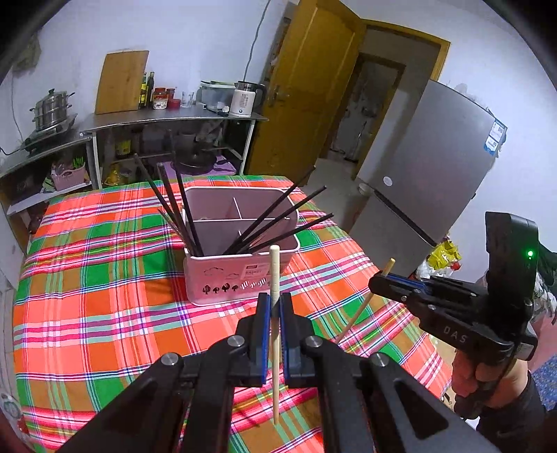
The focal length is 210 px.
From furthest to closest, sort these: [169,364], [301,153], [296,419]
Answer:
1. [301,153]
2. [296,419]
3. [169,364]

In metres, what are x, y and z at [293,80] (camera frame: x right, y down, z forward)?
(0.132, -1.215, 1.252)

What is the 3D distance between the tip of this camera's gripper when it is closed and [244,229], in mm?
165

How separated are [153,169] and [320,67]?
1.55 m

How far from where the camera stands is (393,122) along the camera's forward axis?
7.234 feet

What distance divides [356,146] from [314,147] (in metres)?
2.23

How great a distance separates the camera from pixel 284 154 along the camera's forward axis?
1781 millimetres

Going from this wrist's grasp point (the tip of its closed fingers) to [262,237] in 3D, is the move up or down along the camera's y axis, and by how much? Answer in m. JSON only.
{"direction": "up", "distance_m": 0.043}

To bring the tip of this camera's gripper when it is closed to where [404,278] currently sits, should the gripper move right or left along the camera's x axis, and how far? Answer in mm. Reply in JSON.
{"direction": "right", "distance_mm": 124}

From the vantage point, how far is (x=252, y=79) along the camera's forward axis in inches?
55.16

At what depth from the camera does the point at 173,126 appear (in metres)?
1.22

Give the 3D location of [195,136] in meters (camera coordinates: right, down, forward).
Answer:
(-0.607, -0.805, 1.374)

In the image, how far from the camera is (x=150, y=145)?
1199mm

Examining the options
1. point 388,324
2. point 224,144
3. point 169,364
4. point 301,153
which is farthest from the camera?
point 301,153

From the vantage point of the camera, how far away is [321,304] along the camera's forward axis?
35.5 cm

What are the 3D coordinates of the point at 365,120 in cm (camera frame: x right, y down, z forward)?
(170.5, -236.6, 334.2)

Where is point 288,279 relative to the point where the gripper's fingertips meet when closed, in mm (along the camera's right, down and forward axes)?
(21, 30, 247)

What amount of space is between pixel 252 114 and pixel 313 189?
1.23 metres

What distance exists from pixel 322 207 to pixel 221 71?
157.1cm

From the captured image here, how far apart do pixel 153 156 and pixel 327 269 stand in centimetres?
145.7

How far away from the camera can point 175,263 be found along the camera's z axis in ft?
1.07

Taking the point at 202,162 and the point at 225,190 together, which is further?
the point at 202,162

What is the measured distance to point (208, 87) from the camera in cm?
110.5

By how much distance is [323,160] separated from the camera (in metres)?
3.26

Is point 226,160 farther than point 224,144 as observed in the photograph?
No

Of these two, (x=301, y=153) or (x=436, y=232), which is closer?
(x=436, y=232)

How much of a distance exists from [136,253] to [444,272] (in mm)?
1467
